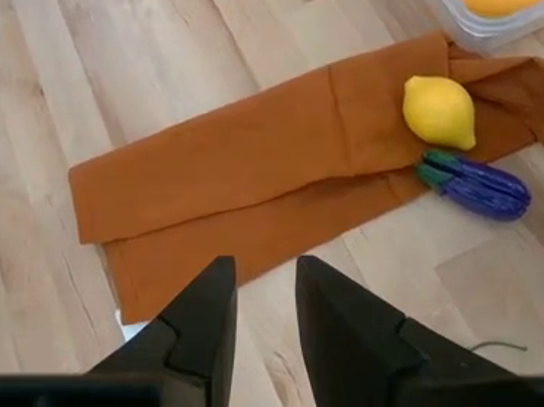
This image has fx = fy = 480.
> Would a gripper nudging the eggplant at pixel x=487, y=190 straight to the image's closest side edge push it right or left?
right
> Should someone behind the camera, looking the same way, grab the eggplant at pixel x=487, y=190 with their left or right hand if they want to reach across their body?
left
